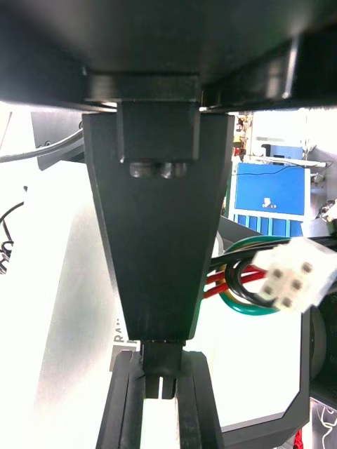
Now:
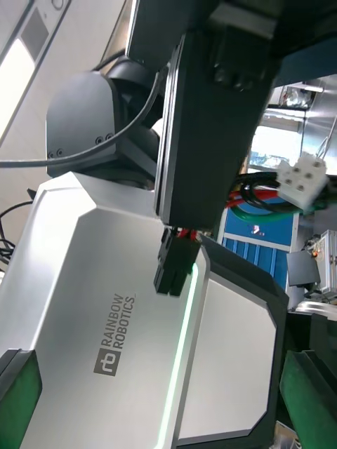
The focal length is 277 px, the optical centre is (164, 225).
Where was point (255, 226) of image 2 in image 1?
[266, 199]
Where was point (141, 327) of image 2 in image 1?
hidden
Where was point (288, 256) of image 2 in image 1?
[303, 225]
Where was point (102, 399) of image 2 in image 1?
hidden
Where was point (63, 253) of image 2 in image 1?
[61, 255]
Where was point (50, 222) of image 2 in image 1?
[45, 222]
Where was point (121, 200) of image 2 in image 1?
hidden
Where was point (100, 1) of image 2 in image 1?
out of view
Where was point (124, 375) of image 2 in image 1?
hidden
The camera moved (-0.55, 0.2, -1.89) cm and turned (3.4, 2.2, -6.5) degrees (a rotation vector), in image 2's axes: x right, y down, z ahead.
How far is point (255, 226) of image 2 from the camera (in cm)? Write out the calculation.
Match in image 1: (266, 199)
Lens distortion: small
With the camera's turn undone = (266, 199) rotated by (-3.4, -2.2, 6.5) degrees = (255, 227)
Parallax in y = 227 − 226 = 1 px, too small to triangulate
Estimated depth ≈ 256.2 cm
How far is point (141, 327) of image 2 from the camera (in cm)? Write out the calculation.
Match in image 1: hidden, so can't triangulate
Estimated depth ≈ 21.2 cm
